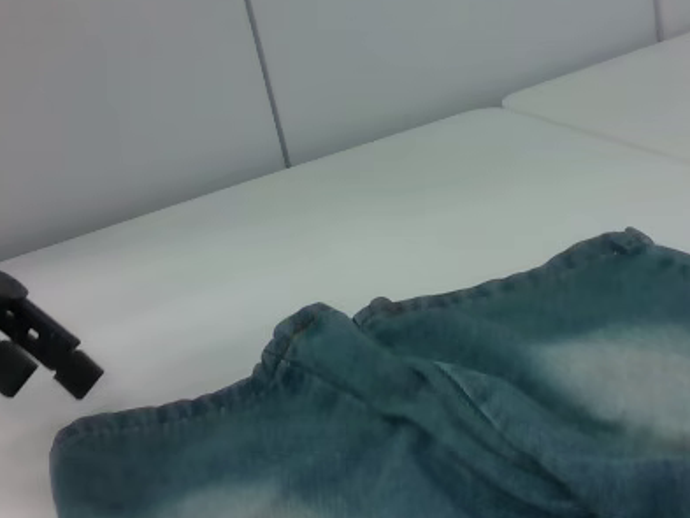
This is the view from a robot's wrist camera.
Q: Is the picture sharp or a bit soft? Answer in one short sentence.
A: The picture is a bit soft, with fine detail slightly blurred.
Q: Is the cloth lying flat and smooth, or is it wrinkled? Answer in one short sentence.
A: It is wrinkled, with raised folds near the middle.
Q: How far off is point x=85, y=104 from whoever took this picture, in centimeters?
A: 83.4
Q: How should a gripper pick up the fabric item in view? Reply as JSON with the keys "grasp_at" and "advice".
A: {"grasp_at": "a raised part of the thick seamed edge", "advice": "Pinch the edge firmly and lift slowly so the soft cloth does not slip or drag."}
